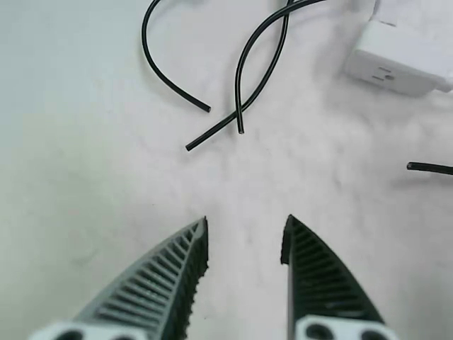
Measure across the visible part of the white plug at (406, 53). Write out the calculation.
Actual size ≈ 3.1 cm
Edges: (394, 90), (414, 34)
Apparent size = √((414 - 394)² + (90 - 34)²) = 59 px
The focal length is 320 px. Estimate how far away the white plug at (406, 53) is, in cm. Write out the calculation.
Distance = focal length · actual size / apparent size = 320 · 3.1 / 59 = 16.8 cm
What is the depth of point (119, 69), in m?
0.23
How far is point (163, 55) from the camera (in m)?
0.23
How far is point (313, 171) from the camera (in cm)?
18.7
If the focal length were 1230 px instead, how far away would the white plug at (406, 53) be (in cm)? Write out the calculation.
Distance = focal length · actual size / apparent size = 1230 · 3.1 / 59 = 64.6 cm
